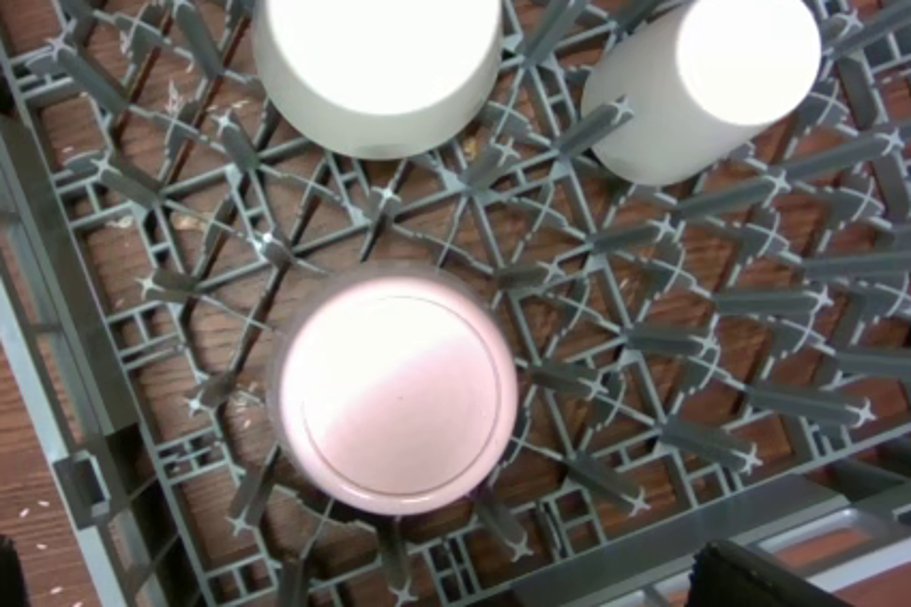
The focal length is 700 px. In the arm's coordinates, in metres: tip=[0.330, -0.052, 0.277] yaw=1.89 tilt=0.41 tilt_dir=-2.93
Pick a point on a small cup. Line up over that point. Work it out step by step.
Small cup: at (704, 69)
Spot straight below the gripper: (334, 396)
Gap right in the image ≈ 0.138 m
Gap up in the image ≈ 0.127 m
Image right, in the arm's axes = (cos(yaw), sin(yaw)) = (cos(1.89), sin(1.89)) = (-0.314, 0.949)
Image up, in the arm's axes = (-sin(yaw), cos(yaw)) = (-0.949, -0.314)
Move = gap right * image right + gap up * image up = 0.138 * (-0.314, 0.949) + 0.127 * (-0.949, -0.314) = (-0.164, 0.091) m
New position = tip + move = (0.330, -0.052) + (-0.164, 0.091) = (0.166, 0.039) m
Length of the move = sqrt((-0.164)^2 + 0.091^2) = 0.188 m
Lined up already (within 0.02 m)? 0.188 >= 0.02, so no
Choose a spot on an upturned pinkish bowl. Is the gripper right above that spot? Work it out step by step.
Upturned pinkish bowl: at (399, 393)
Spot straight below the gripper: (334, 396)
Gap right in the image ≈ 0.026 m
Gap up in the image ≈ 0.002 m
Image right, in the arm's axes = (cos(yaw), sin(yaw)) = (cos(1.89), sin(1.89)) = (-0.314, 0.949)
Image up, in the arm's axes = (-sin(yaw), cos(yaw)) = (-0.949, -0.314)
Move = gap right * image right + gap up * image up = 0.026 * (-0.314, 0.949) + 0.002 * (-0.949, -0.314) = (-0.010, 0.024) m
New position = tip + move = (0.330, -0.052) + (-0.010, 0.024) = (0.320, -0.028) m
Length of the move = sqrt((-0.010)^2 + 0.024^2) = 0.026 m
Lined up (within 0.02 m)? 0.026 >= 0.02, so no
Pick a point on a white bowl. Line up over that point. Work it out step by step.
White bowl: at (382, 35)
Spot straight below the gripper: (334, 396)
Gap right in the image ≈ 0.018 m
Gap up in the image ≈ 0.147 m
Image right, in the arm's axes = (cos(yaw), sin(yaw)) = (cos(1.89), sin(1.89)) = (-0.314, 0.949)
Image up, in the arm's axes = (-sin(yaw), cos(yaw)) = (-0.949, -0.314)
Move = gap right * image right + gap up * image up = 0.018 * (-0.314, 0.949) + 0.147 * (-0.949, -0.314) = (-0.145, -0.029) m
New position = tip + move = (0.330, -0.052) + (-0.145, -0.029) = (0.185, -0.081) m
Length of the move = sqrt((-0.145)^2 + (-0.029)^2) = 0.148 m
Lined up already (within 0.02 m)? 0.148 >= 0.02, so no
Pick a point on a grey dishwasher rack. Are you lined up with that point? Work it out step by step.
Grey dishwasher rack: at (103, 517)
Spot straight below the gripper: (334, 396)
Gap right in the image ≈ -0.095 m
Gap up in the image ≈ -0.052 m
Image right, in the arm's axes = (cos(yaw), sin(yaw)) = (cos(1.89), sin(1.89)) = (-0.314, 0.949)
Image up, in the arm's axes = (-sin(yaw), cos(yaw)) = (-0.949, -0.314)
Move = gap right * image right + gap up * image up = -0.095 * (-0.314, 0.949) + (-0.052) * (-0.949, -0.314) = (0.079, -0.074) m
New position = tip + move = (0.330, -0.052) + (0.079, -0.074) = (0.409, -0.126) m
Length of the move = sqrt(0.079^2 + (-0.074)^2) = 0.108 m
Lined up (within 0.02 m)? 0.108 >= 0.02, so no
